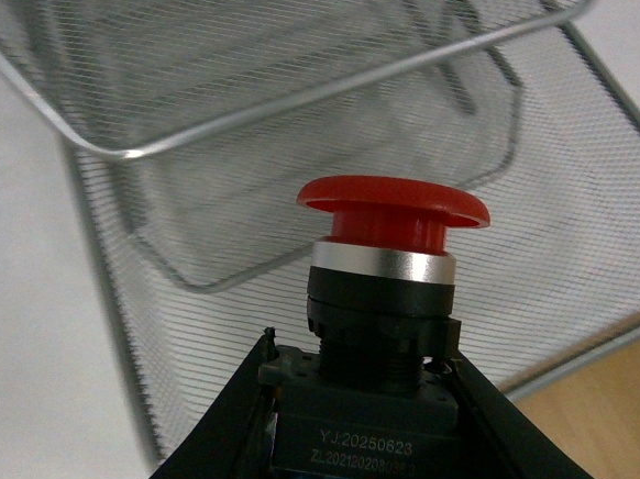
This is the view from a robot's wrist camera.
[request] what is distance of the surface at column 349, row 301 to the camera
[reply] 7.9 cm.
[request] what is distance of the surface at column 367, row 242 to the camera
[reply] 8.1 cm.
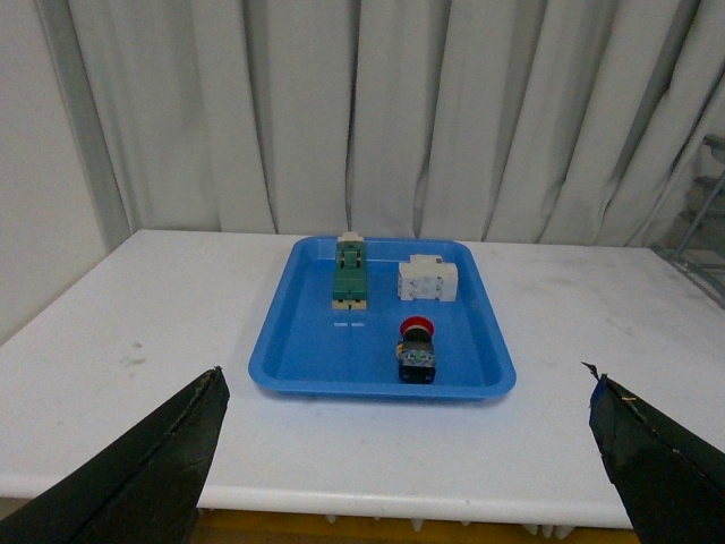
[request] what is distance of the surface at column 701, row 385 to the camera
[reply] 47.9 cm.
[request] what is distance of the surface at column 649, row 251 to the camera
[reply] 74.2 cm.
